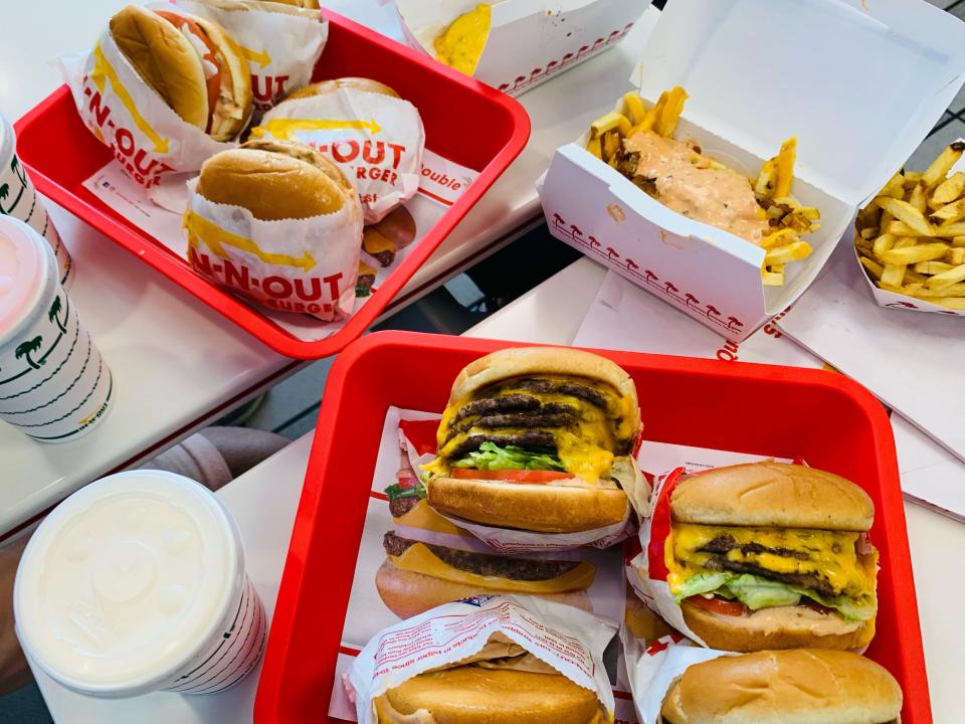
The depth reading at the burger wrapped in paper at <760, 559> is 486 mm.
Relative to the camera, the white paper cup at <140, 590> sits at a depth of 437 mm.
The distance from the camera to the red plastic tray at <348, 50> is 698 mm.
